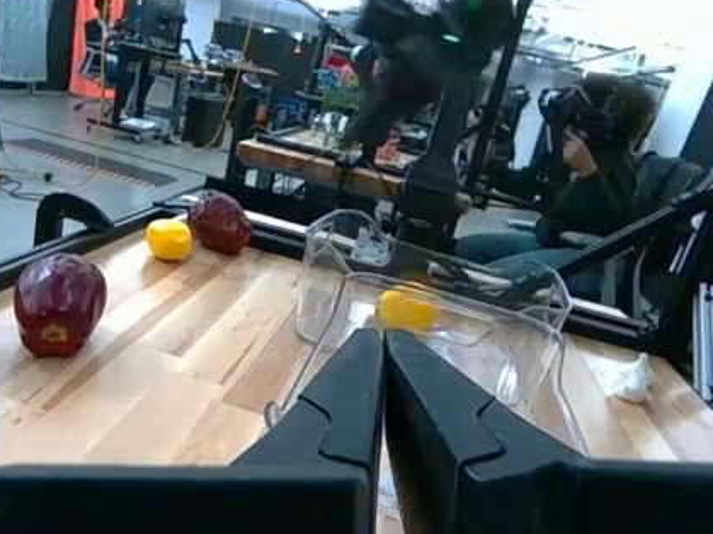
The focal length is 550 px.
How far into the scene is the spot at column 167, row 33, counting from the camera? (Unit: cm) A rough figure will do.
458 centimeters.

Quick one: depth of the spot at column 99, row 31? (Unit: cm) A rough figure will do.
Around 454 centimeters.

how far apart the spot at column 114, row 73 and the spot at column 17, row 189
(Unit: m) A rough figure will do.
The distance is about 1.82 meters.

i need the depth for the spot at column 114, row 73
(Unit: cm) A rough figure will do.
475 centimeters or so.

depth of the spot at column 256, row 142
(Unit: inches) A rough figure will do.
It's roughly 73 inches from the lens.

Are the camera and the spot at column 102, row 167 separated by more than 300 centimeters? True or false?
true

